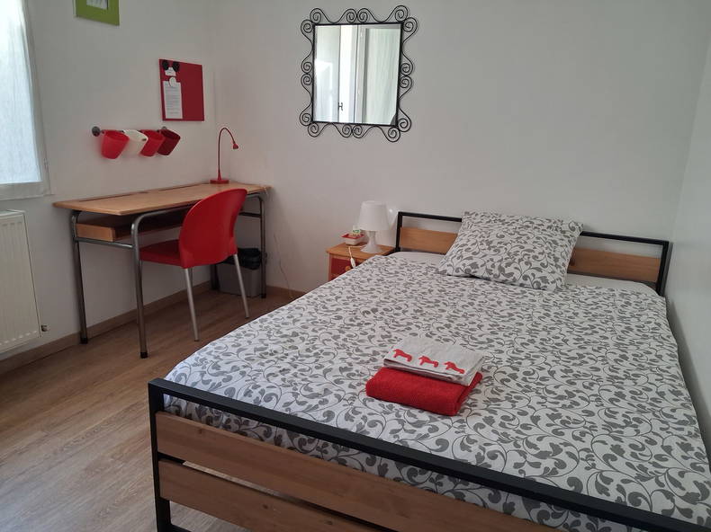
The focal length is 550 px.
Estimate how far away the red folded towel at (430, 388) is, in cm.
160.3
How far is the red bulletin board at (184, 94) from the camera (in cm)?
342.8
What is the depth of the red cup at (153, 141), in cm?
317.0
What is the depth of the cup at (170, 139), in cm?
329.1
